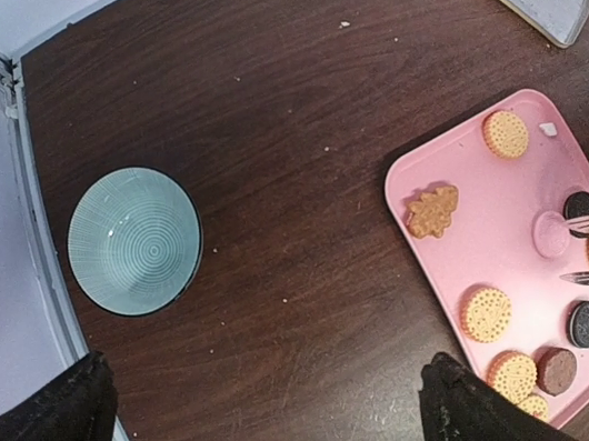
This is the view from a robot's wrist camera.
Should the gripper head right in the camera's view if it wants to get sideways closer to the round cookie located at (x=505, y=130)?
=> yes
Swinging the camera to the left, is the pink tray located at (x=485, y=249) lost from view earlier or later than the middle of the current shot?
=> earlier
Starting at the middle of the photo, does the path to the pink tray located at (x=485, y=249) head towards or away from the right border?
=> towards
